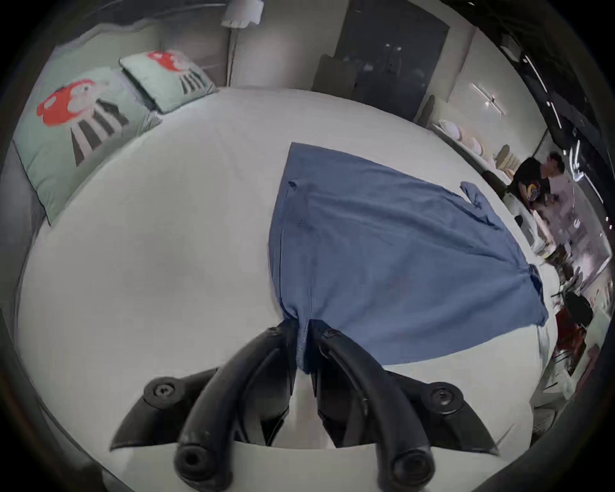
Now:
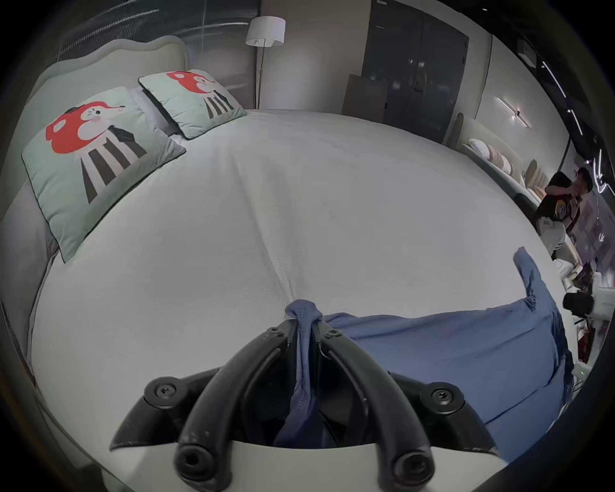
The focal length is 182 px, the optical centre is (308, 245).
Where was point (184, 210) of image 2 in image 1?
[166, 159]
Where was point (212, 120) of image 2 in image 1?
[186, 96]
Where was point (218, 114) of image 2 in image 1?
[192, 90]
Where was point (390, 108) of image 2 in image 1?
[360, 87]
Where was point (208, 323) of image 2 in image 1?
[184, 226]
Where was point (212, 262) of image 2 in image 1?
[190, 187]
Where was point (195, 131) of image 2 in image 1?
[170, 106]
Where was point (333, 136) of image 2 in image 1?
[298, 106]
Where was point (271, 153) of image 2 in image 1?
[241, 118]
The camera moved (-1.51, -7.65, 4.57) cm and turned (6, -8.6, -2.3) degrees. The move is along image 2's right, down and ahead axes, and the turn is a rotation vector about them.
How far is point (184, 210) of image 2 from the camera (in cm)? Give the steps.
Match in image 1: (166, 159)
Lens distortion: too large to triangulate
Depth ≈ 22.9 cm
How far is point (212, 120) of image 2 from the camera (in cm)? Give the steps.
Match in image 1: (186, 96)
Lens distortion: too large to triangulate
Depth ≈ 52.9 cm
